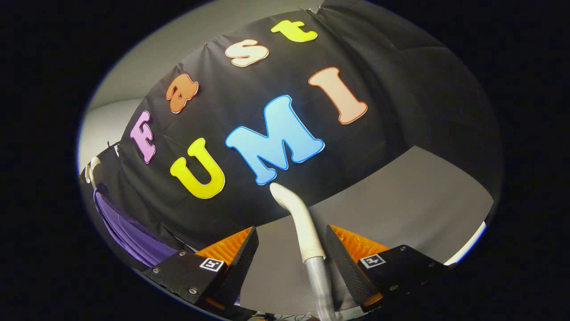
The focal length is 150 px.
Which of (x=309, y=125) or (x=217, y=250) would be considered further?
(x=309, y=125)

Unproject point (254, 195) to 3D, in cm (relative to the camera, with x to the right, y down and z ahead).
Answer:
(-17.7, 16.4, 68.7)

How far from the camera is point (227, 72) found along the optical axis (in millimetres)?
487

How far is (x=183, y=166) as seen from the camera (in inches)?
24.66

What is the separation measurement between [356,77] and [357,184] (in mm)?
557

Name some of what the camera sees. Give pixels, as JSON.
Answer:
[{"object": "steamer handle", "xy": [299, 220]}]

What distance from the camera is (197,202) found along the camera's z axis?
0.675 meters

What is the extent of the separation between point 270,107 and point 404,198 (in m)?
0.570

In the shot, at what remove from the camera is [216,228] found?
2.353 ft

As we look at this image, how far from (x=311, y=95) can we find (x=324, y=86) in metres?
0.077

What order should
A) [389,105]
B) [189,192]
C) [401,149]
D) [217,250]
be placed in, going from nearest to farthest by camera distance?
1. [217,250]
2. [389,105]
3. [401,149]
4. [189,192]

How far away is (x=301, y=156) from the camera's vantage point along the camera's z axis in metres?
0.620

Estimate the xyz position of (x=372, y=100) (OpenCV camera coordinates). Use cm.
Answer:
(37.9, -34.3, 52.8)

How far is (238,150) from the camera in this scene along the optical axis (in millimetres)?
617

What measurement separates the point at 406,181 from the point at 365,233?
141mm

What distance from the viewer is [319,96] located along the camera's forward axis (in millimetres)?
534

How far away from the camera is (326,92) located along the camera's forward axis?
20.66 inches

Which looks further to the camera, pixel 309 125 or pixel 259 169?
pixel 259 169
